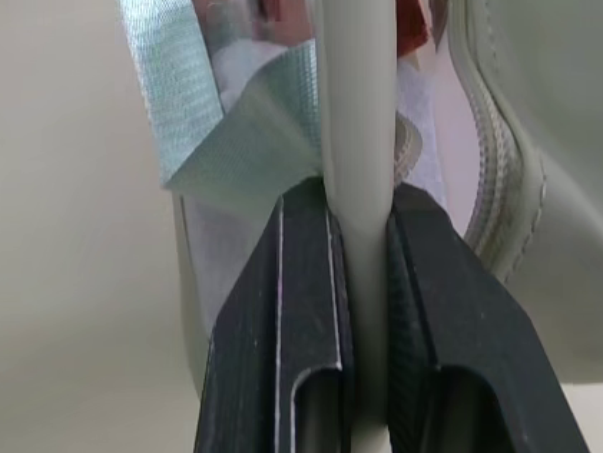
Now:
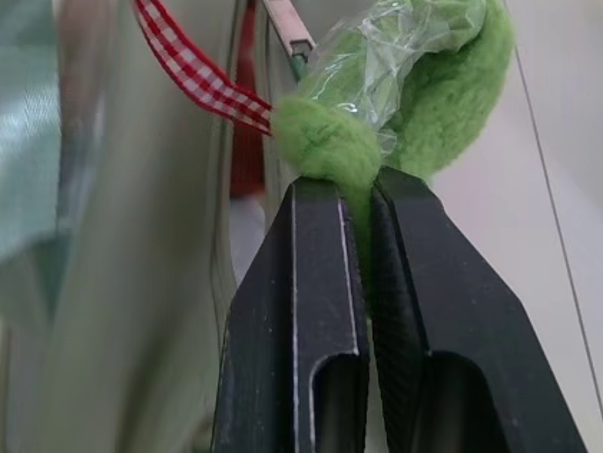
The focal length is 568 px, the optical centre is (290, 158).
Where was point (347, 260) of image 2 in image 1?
on the gripper
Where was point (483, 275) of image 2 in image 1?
on the gripper
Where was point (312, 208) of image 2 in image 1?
on the gripper
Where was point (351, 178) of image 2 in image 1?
moved
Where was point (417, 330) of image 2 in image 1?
on the gripper
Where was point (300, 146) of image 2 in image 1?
moved
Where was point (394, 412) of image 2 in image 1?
on the gripper
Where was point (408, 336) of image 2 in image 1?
on the gripper
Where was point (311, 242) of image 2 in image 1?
on the gripper
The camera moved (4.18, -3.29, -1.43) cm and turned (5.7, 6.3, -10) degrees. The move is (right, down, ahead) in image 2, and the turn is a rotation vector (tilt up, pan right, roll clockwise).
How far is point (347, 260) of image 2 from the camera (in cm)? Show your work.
In image 1: it moves with the camera, so can't triangulate
Depth by eye ≈ 6.8 cm
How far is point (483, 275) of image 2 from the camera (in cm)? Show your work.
In image 1: it moves with the camera, so can't triangulate
Depth by eye ≈ 6.7 cm
